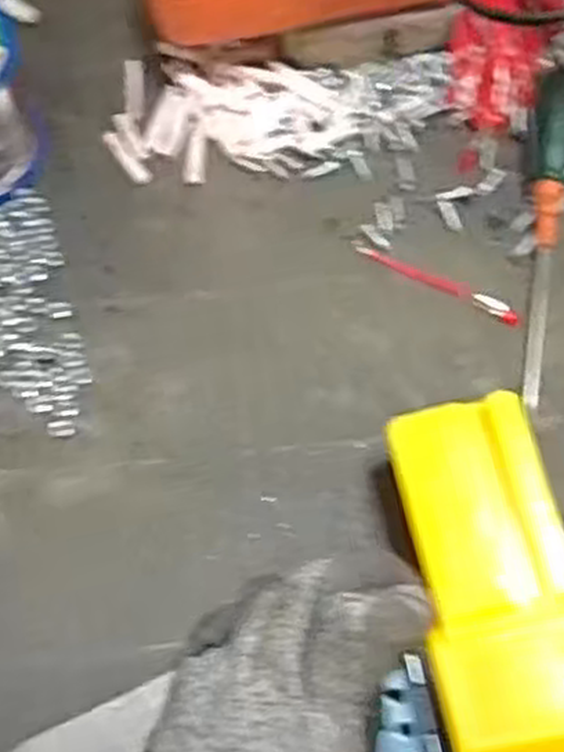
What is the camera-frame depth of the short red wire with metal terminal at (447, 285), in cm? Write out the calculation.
Opposite edges: (355, 244), (521, 322)
Actual size across the line of sight ≈ 7.2 cm
Apparent size = sqrt((521 - 355)^2 + (322 - 244)^2) = 183 px
Focal length ≈ 960 px
Distance = focal length * actual size / apparent size = 960 * 7.2 / 183 = 37.8 cm
